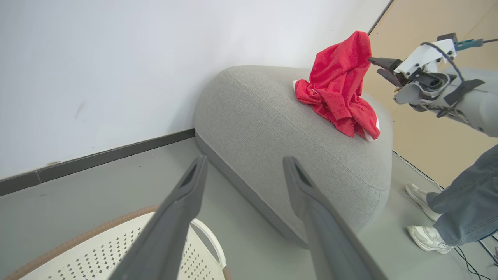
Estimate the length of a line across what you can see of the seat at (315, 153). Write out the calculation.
True size ≈ 50.4 cm
Edges: (228, 68), (377, 214)
Size in the image = √((377 - 228)² + (214 - 68)²) = 209 px
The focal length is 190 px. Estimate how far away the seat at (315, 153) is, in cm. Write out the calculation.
Distance from the camera = focal length × true size / size in the image = 190 × 50.4 / 209 = 45.8 cm
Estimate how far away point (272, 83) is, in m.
0.514
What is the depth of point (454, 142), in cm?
128.3
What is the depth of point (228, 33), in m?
0.519
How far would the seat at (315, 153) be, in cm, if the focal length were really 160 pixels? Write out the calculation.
Distance from the camera = focal length × true size / size in the image = 160 × 50.4 / 209 = 38.6 cm
